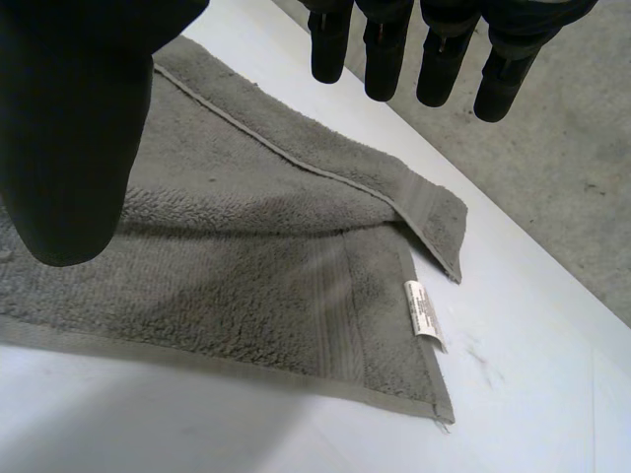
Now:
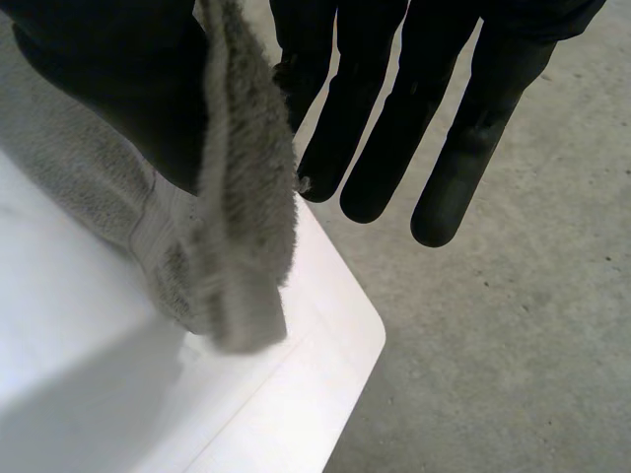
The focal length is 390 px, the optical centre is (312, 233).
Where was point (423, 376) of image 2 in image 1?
out of view
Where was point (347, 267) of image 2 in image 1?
[570, 275]
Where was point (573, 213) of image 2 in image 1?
out of view
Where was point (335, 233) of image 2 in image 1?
[544, 233]
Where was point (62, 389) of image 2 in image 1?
out of view
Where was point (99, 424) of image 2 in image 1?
out of view
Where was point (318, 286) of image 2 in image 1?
[562, 301]
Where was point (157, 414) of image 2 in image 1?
out of view
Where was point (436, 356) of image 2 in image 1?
out of view
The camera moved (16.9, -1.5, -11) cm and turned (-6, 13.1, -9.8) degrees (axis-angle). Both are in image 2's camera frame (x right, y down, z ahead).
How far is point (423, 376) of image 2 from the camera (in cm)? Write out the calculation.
In image 1: out of view, so can't triangulate
Estimated depth ≈ 77.5 cm
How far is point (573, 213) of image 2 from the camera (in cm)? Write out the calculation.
In image 1: out of view, so can't triangulate
Estimated depth ≈ 59.3 cm
